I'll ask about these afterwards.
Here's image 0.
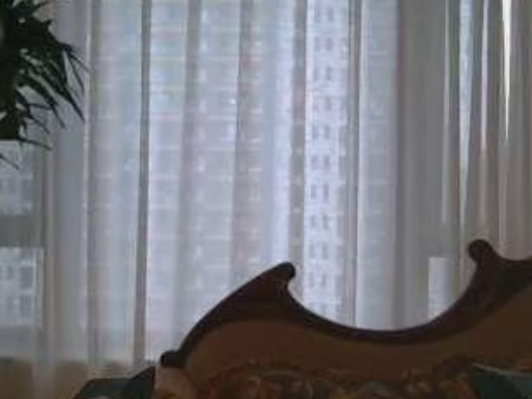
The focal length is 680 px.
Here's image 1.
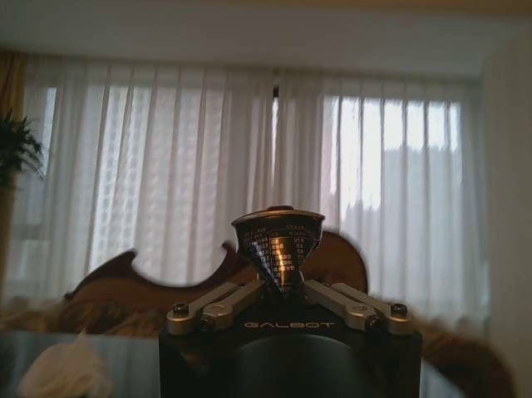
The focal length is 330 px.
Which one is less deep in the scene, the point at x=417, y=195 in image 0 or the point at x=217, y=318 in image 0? the point at x=217, y=318 in image 0
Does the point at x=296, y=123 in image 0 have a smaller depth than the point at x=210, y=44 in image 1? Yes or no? no
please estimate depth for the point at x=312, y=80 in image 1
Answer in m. about 2.68 m
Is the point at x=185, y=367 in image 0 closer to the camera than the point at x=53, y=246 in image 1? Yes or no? yes
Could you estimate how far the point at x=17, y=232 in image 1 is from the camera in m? about 2.46 m
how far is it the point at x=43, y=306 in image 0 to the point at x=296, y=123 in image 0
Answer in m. about 1.17 m
